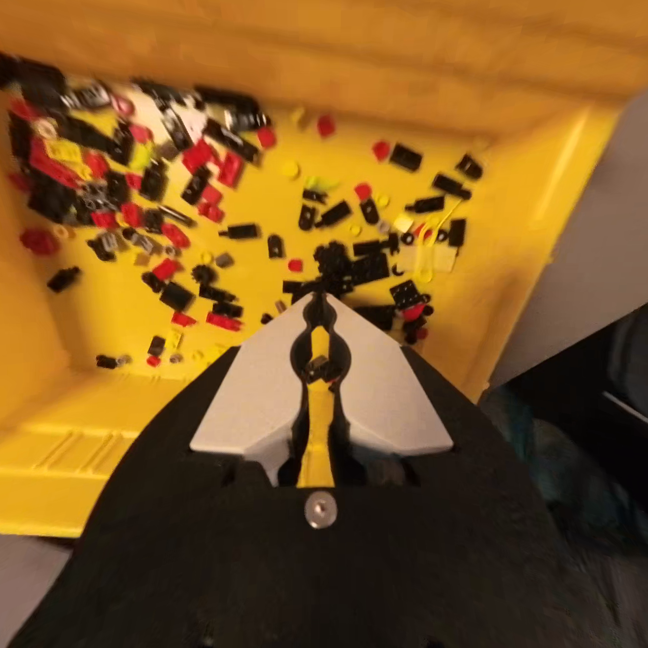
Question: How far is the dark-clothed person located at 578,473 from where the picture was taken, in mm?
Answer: I'd say 634 millimetres.

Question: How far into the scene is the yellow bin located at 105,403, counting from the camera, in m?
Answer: That's 0.19 metres.

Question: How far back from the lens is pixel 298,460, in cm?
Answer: About 17 centimetres from the camera.

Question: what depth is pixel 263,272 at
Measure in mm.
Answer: Roughly 173 millimetres.

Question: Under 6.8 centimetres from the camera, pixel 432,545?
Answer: Yes

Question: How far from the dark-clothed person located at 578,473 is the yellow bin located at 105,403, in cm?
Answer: Just about 92 centimetres.

